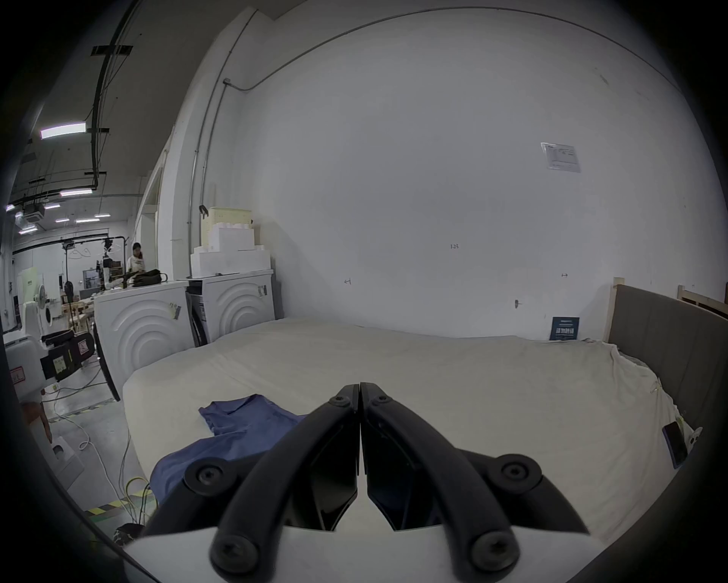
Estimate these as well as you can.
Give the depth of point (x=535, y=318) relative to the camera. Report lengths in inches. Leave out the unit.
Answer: 34.6
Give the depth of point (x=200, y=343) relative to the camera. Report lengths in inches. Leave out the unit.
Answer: 40.9
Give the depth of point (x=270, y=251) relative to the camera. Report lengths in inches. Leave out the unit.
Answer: 65.5
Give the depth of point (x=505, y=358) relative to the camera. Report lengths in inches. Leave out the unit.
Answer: 28.1
